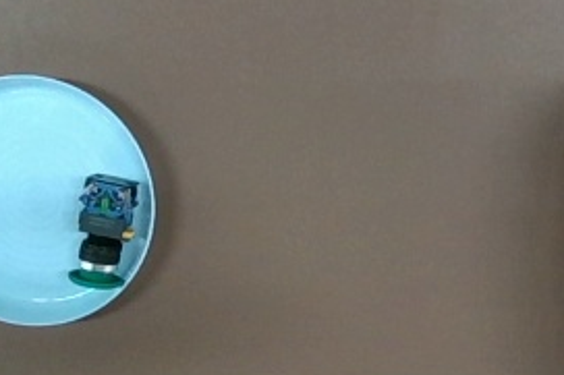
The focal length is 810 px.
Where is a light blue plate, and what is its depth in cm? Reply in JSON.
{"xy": [3, 160], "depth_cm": 59.6}
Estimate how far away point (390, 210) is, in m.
0.590
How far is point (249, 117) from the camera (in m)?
0.586
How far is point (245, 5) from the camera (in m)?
0.575
